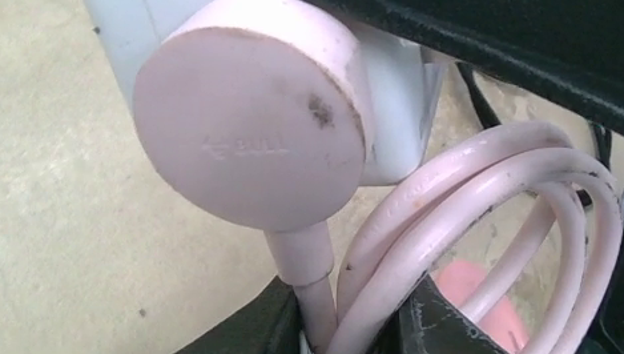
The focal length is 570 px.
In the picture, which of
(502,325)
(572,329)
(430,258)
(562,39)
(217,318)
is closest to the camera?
(562,39)

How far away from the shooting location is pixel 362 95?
8.6cm

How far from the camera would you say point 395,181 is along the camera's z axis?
107 millimetres

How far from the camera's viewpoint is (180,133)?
0.295 feet

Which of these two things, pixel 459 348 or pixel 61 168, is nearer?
pixel 459 348

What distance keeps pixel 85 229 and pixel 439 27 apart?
0.630 feet

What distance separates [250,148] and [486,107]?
0.327 meters

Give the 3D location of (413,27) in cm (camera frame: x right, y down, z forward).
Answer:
(1.5, -2.2, 8.2)

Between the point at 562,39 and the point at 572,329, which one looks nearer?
the point at 562,39

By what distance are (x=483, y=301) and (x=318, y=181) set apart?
12.2 cm

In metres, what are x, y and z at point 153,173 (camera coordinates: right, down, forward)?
(-0.068, -0.002, 0.260)

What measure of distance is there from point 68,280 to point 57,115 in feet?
0.238

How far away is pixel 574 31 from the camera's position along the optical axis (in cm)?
7.7

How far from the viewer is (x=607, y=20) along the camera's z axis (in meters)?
0.075

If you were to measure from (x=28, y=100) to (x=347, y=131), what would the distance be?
20.9 centimetres

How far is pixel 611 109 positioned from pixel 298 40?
4.5 centimetres

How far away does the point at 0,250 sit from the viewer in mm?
218

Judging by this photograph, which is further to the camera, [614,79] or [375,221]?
[375,221]

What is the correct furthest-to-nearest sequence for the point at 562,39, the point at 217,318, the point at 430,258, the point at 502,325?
the point at 502,325, the point at 217,318, the point at 430,258, the point at 562,39

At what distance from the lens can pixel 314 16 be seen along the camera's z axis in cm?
8.4

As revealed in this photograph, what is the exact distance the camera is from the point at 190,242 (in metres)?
0.252

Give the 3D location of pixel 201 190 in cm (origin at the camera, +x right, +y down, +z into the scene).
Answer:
(-1.7, 0.2, 9.5)

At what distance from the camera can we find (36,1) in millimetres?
276
